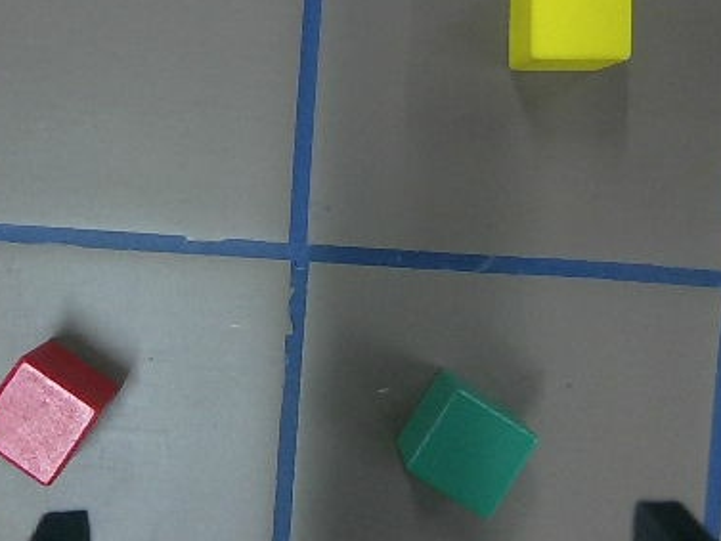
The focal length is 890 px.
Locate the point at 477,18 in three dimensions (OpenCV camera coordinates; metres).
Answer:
(0.064, -0.138, 0.483)

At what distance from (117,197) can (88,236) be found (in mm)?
26

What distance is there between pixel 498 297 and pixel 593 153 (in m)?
0.095

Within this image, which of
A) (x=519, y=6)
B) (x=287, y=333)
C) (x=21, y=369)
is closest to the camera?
(x=21, y=369)

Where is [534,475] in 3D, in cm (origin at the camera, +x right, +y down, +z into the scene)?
(9.6, 11.3, 51.3)

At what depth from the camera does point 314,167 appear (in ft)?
1.588

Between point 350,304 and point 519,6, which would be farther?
point 350,304

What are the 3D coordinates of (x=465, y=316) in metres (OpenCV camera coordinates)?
(0.058, 0.025, 0.500)

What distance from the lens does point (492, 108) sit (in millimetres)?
489

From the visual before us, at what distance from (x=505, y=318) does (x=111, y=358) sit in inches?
8.63

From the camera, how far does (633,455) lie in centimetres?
51.6

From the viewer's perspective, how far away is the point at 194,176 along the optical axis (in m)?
0.480

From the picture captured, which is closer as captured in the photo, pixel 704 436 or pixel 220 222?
pixel 220 222

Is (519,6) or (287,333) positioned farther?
(287,333)

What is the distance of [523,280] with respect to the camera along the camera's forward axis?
1.641 ft

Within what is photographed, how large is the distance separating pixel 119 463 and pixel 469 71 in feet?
0.954

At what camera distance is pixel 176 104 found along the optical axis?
1.557 ft

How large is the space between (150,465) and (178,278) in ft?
0.349

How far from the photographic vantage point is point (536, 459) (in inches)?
20.15

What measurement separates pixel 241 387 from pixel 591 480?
202 millimetres

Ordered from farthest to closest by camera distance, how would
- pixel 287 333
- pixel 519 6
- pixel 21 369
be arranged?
pixel 287 333
pixel 519 6
pixel 21 369

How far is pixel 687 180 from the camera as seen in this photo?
1.646 ft

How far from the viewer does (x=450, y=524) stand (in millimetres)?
512
